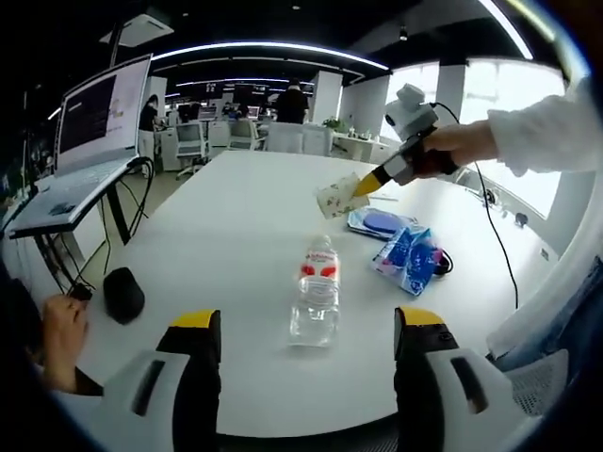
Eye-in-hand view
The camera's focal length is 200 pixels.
Prompt: Of the surface at (262, 95) and the surface at (306, 298), which is a longer way from the camera? Tell me briefly.
Response: the surface at (262, 95)

Prompt: From where this photo was taken, how far away is the surface at (394, 81)? I need it in meters. Answer in a sentence.
Response: It's 3.38 metres away.

Prompt: Say which is more distant from the camera: the surface at (363, 73) or the surface at (210, 129). Answer in a sentence.
Response: My answer is the surface at (363, 73).

Prompt: Given 6 metres, is the surface at (196, 169) nearer the camera than that? (Y/N)
Response: Y

Prompt: What's the straight distance from the surface at (394, 81) over to the surface at (306, 298)? I need it in meters. Tell me briefly.
Response: Around 5.04 metres.

Prompt: What is the Euclidean distance between the surface at (210, 129) and the surface at (434, 329)? I need it in meters. Tell me briefly.
Response: Just about 3.73 metres.

